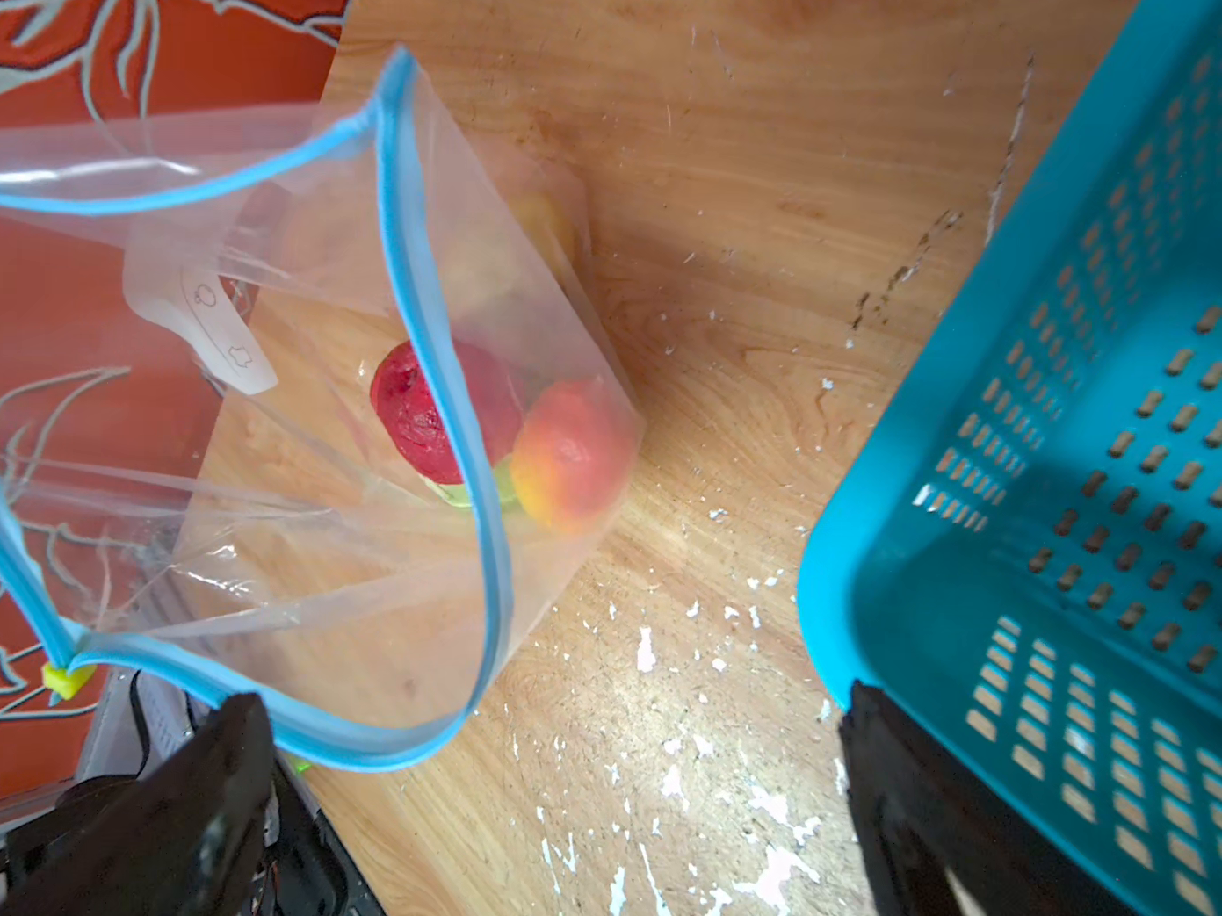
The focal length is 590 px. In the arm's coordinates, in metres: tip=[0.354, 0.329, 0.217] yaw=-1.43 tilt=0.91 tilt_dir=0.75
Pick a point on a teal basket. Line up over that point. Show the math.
Teal basket: at (1126, 503)
Spot straight below the gripper: (832, 600)
Gap right in the picture ≈ 0.098 m
Gap up in the picture ≈ 0.034 m
Picture right, in the arm's axes = (cos(yaw), sin(yaw)) = (cos(-1.43), sin(-1.43)) = (0.140, -0.990)
Picture up, in the arm's axes = (-sin(yaw), cos(yaw)) = (0.990, 0.140)
Move = gap right × picture right + gap up × picture up = 0.098 × (0.140, -0.990) + 0.034 × (0.990, 0.140) = (0.047, -0.092) m
New position = tip + move = (0.354, 0.329) + (0.047, -0.092) = (0.401, 0.237) m
Distance to move = √(0.047² + (-0.092)²) = 0.103 m
Lined up to begin with (within 0.02 m)? 0.103 ≥ 0.02, so no
